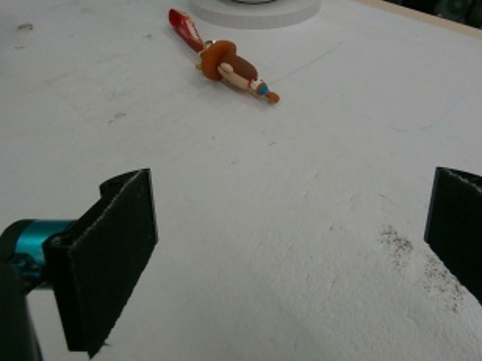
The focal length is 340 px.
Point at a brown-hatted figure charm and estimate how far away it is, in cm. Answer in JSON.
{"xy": [221, 64], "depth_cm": 27.9}
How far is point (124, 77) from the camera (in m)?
0.31
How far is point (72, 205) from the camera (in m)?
0.21
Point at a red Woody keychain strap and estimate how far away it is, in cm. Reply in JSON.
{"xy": [180, 19], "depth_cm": 36.3}
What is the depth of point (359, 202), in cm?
20.5
